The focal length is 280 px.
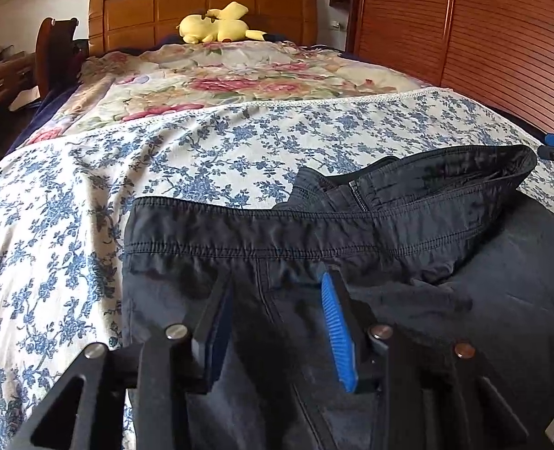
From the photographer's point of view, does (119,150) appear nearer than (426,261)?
No

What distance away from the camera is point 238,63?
3.678 feet

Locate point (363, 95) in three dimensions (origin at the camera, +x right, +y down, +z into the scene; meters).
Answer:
(0.252, -0.373, 0.730)

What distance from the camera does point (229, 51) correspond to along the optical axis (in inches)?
45.72

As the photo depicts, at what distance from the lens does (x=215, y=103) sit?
0.630m

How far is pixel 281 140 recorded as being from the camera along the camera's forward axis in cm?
48.1

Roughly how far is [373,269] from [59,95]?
113.7 cm

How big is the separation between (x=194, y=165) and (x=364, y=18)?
4.918 feet

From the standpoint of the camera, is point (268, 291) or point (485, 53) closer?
point (268, 291)

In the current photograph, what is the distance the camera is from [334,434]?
0.357 ft

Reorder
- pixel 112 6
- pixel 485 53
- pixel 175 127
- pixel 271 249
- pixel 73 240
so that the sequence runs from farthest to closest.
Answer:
pixel 112 6 > pixel 485 53 > pixel 175 127 > pixel 73 240 > pixel 271 249

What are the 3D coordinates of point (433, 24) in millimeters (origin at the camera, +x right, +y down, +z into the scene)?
(678, -855, 843)

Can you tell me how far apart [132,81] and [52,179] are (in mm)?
699

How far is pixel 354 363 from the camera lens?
64 mm

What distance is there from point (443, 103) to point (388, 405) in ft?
2.831

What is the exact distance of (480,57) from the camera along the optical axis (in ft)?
2.296

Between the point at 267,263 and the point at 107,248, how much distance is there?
0.605ft

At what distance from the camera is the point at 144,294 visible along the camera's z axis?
159mm

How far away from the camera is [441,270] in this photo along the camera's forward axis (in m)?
0.207

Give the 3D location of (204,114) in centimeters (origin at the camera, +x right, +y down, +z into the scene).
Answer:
(-15.3, -23.0, 54.6)

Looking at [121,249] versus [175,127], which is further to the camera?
[175,127]

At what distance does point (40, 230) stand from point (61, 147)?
0.279m

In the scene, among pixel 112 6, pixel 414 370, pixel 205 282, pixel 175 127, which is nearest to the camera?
pixel 414 370
